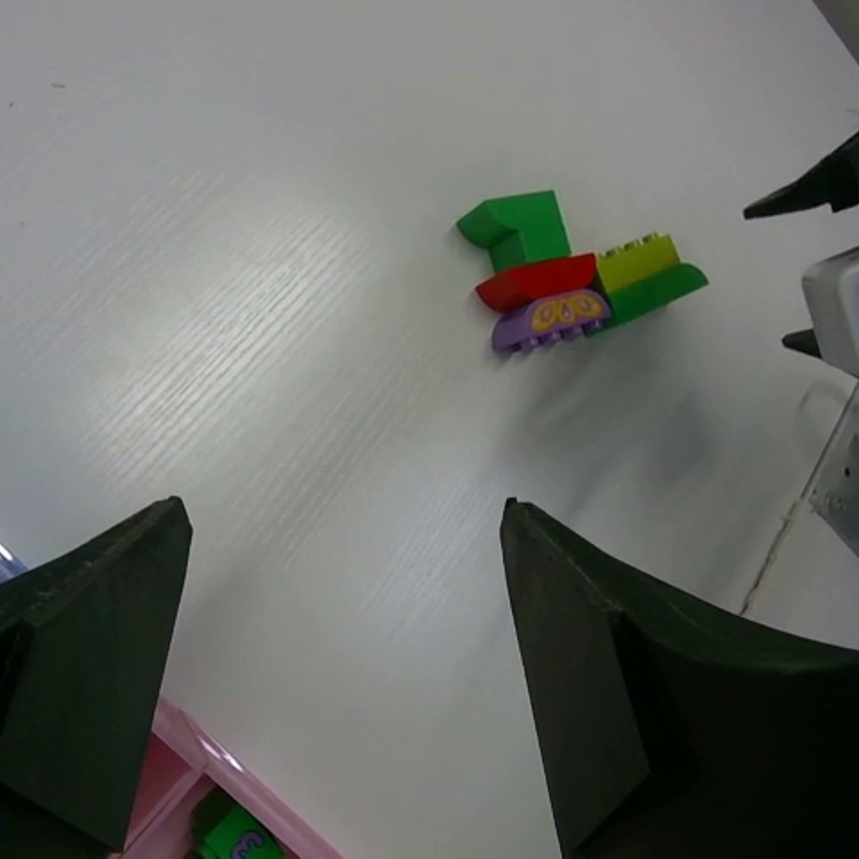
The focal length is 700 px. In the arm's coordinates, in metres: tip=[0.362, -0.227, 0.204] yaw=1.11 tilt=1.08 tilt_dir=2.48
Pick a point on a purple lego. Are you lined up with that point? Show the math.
Purple lego: pixel (571, 314)
Where the gripper would land, going straight down: (212, 537)
Gap right in the image ≈ 0.187 m
Gap up in the image ≈ 0.120 m
Image right, in the arm's axes = (cos(yaw), sin(yaw)) = (cos(1.11), sin(1.11)) = (0.445, 0.896)
Image up, in the arm's axes = (-sin(yaw), cos(yaw)) = (-0.896, 0.445)
Move = gap right × image right + gap up × image up = 0.187 × (0.445, 0.896) + 0.120 × (-0.896, 0.445) = (-0.024, 0.221) m
New position = tip + move = (0.362, -0.227) + (-0.024, 0.221) = (0.338, -0.006) m
Length of the move = √((-0.024)² + 0.221²) = 0.222 m
Lined up (within 0.02 m)? 0.222 ≥ 0.02, so no
